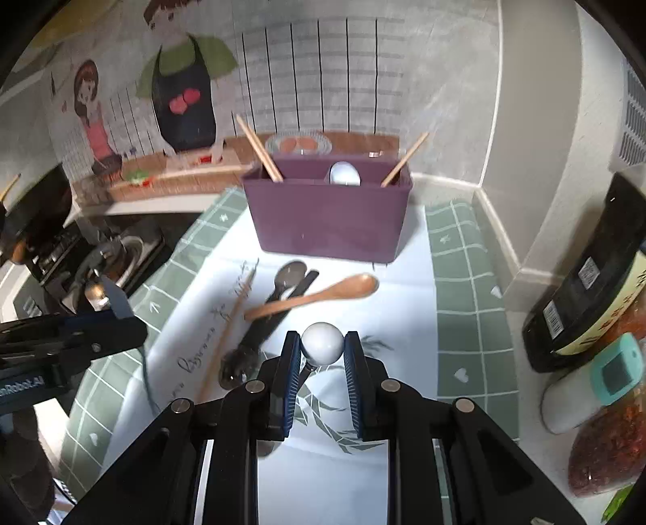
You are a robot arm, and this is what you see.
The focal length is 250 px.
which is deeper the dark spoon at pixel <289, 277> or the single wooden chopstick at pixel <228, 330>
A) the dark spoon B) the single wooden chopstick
A
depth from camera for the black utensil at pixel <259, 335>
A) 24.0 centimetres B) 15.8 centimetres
A
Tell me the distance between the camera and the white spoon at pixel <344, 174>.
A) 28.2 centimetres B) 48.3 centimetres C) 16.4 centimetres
A
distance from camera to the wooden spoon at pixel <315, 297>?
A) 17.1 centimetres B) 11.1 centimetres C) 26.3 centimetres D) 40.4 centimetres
C
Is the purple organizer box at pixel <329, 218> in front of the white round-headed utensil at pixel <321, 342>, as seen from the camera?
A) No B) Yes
A
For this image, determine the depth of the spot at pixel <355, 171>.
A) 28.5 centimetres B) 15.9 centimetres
A
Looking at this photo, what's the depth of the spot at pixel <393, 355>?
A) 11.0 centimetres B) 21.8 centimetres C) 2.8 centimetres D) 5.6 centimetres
B
